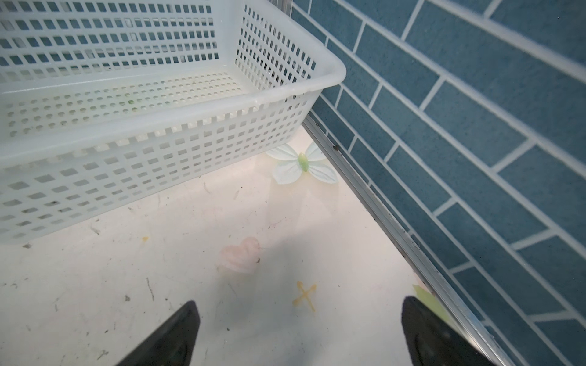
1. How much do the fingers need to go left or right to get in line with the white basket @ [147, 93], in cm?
left by 20.3 cm
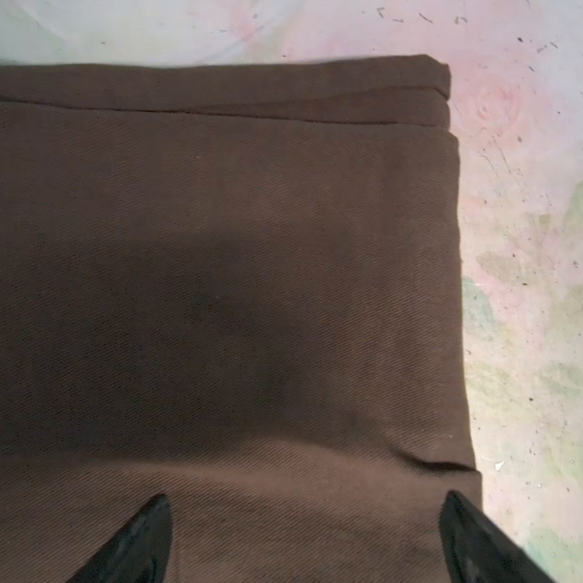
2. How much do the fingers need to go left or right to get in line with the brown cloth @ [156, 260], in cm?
left by 6.7 cm
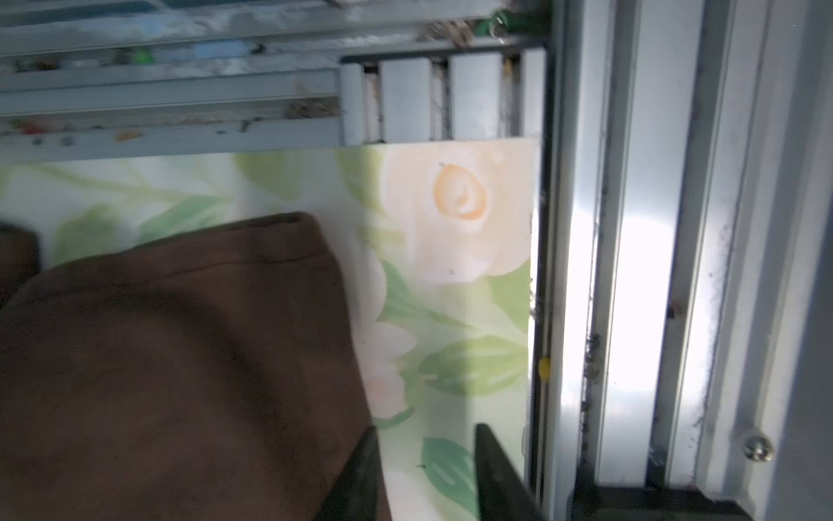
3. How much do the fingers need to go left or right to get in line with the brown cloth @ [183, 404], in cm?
left by 9.5 cm
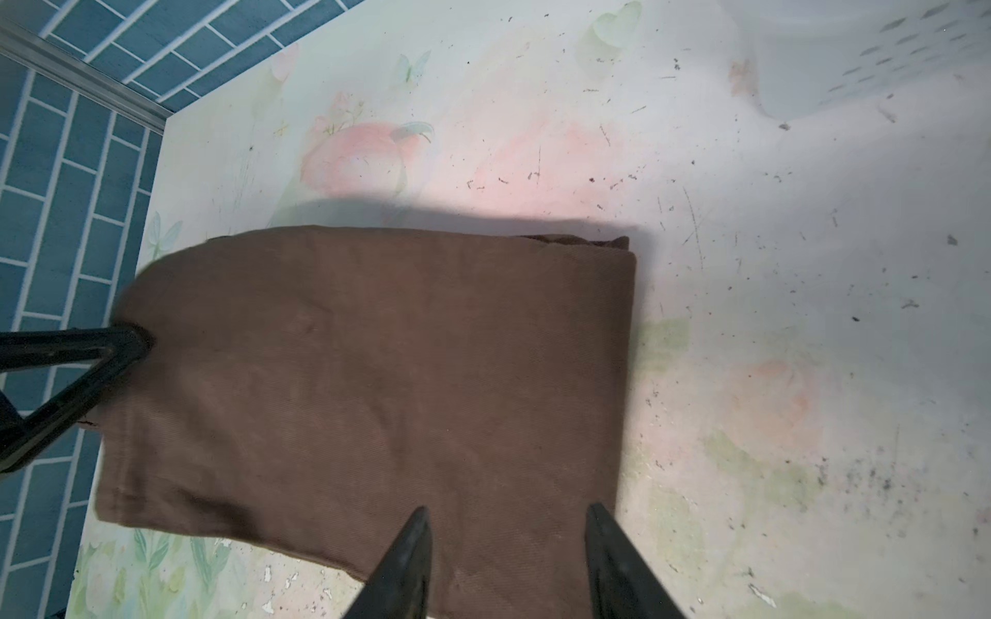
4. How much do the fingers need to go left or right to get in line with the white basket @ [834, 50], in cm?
right by 18.5 cm
